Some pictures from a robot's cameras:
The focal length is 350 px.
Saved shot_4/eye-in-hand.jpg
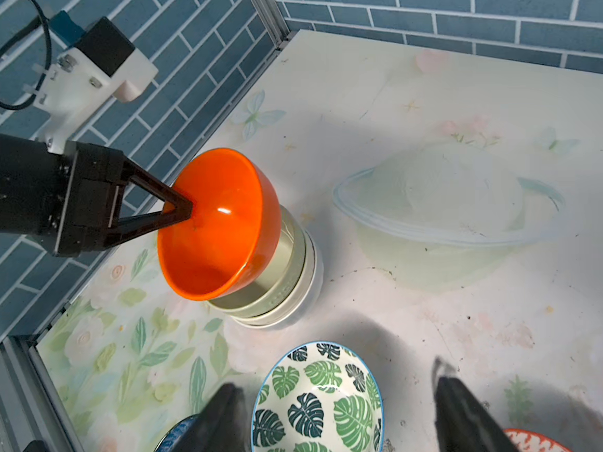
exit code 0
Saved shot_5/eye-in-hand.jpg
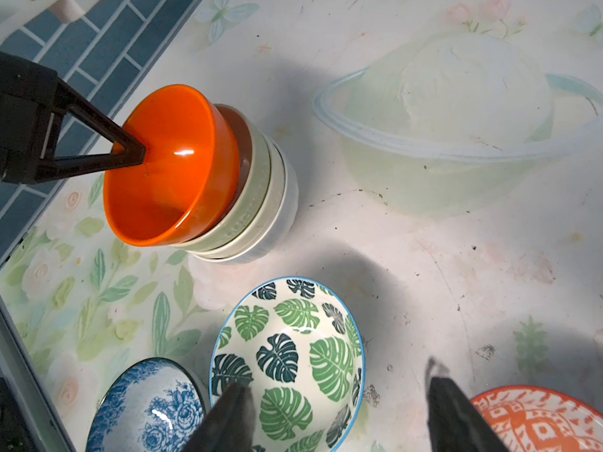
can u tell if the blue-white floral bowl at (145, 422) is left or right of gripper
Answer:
left
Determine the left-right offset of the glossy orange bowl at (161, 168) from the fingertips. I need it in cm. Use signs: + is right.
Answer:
-14.7
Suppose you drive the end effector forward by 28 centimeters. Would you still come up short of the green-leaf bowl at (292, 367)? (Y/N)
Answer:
N
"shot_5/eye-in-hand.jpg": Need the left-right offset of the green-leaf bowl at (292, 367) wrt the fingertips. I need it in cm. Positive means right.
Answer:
-3.3
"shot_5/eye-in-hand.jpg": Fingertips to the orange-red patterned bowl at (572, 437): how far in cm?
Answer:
20.7
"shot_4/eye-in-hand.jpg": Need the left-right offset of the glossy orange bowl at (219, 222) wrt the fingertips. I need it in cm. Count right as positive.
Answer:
-10.3
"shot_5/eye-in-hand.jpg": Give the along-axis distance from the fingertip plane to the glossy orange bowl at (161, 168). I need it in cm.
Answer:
21.4
